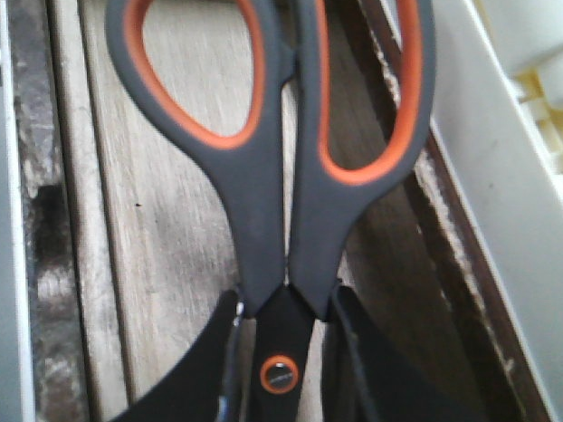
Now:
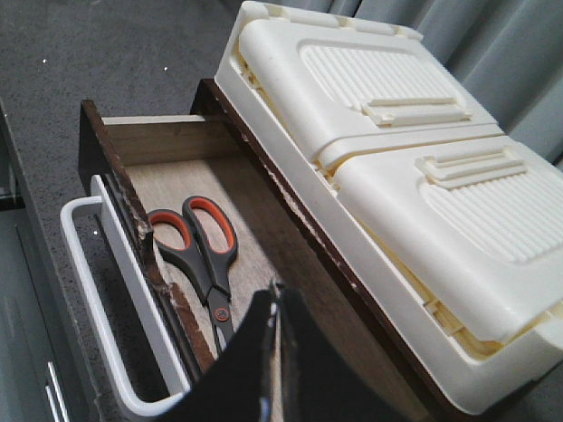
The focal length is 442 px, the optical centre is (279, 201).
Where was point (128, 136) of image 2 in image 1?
out of view
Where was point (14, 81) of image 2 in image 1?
out of view
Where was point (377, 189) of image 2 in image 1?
out of view
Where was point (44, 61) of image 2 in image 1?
out of view
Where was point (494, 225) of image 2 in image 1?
out of view
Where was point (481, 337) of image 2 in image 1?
out of view
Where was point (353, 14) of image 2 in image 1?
out of view
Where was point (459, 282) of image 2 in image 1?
out of view
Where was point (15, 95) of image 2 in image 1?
out of view
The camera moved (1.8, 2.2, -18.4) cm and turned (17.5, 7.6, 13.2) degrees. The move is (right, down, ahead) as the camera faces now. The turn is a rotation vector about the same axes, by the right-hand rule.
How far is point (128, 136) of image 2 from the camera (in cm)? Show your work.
Same point in image 1: out of view, so can't triangulate
Estimated depth ~ 37.7 cm
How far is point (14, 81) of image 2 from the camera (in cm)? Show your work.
Same point in image 1: out of view, so can't triangulate
Estimated depth ~ 62.5 cm
